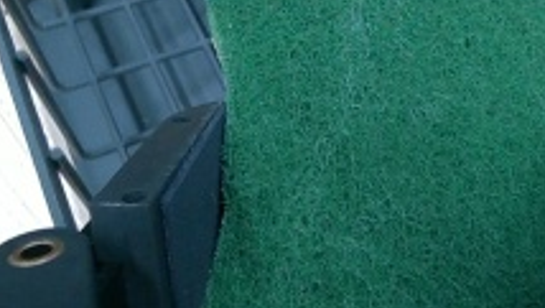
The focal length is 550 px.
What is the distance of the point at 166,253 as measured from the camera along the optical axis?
7.5cm

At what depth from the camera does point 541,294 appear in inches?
3.23

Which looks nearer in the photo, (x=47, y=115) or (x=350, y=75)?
(x=350, y=75)

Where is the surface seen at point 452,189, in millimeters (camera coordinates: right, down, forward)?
(29, 6, 85)

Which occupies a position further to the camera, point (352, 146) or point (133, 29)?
point (133, 29)

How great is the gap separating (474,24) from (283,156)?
1.57 inches

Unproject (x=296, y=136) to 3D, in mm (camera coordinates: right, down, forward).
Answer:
(4, -3, 90)

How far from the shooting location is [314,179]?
88mm

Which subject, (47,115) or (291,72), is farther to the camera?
(47,115)

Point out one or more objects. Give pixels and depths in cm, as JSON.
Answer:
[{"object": "basket", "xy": [85, 11], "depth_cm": 22.6}]

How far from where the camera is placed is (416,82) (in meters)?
0.09

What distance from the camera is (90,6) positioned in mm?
234

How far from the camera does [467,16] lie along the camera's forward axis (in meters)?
0.09

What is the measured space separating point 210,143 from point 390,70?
0.105 ft

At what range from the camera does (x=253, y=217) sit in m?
0.09

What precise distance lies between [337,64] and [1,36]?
0.307 feet

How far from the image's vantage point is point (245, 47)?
9.6 cm
